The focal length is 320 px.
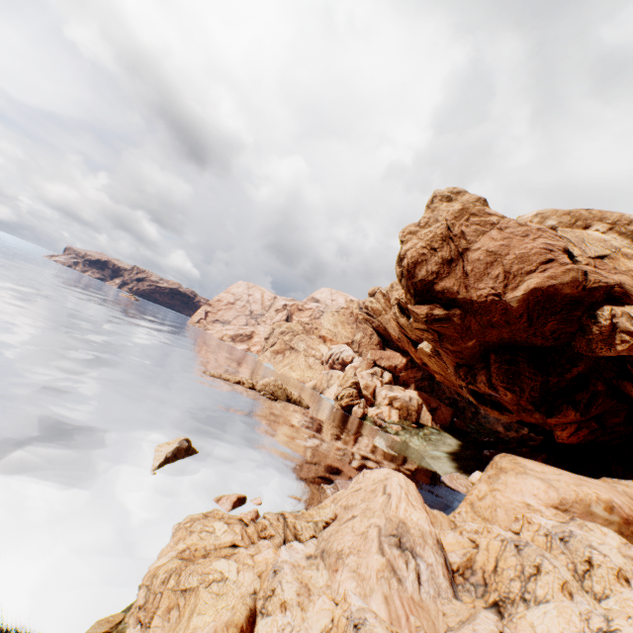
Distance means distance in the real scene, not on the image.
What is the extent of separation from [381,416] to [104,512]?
186 feet

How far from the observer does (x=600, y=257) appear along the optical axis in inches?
1355

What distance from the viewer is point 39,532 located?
10.0 metres

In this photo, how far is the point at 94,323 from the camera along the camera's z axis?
47.4 metres

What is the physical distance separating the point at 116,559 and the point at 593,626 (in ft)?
42.0

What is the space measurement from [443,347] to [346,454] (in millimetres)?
20021

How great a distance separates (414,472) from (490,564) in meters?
33.3

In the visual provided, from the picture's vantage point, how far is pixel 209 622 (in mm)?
6836

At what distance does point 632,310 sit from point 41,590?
44.4m

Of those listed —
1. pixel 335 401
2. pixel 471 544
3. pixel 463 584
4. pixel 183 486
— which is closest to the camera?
pixel 463 584

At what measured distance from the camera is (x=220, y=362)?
198 feet

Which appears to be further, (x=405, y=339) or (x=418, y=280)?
(x=405, y=339)

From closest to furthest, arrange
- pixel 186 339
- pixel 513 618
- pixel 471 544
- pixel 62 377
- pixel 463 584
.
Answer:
pixel 513 618 < pixel 463 584 < pixel 471 544 < pixel 62 377 < pixel 186 339

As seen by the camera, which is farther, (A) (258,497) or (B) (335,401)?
(B) (335,401)

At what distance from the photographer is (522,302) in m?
32.0

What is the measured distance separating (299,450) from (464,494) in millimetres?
22979

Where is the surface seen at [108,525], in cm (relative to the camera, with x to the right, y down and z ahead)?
(-751, 755, 1142)

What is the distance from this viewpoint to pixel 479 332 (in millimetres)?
37562

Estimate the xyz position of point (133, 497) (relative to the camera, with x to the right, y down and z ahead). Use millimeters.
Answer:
(-7803, 7677, 13461)

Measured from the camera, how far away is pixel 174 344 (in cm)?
5922

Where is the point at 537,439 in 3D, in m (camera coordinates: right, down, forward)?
(41.47, 23.10, 59.38)

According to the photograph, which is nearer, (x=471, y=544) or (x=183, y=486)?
(x=471, y=544)

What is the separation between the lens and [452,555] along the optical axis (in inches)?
330
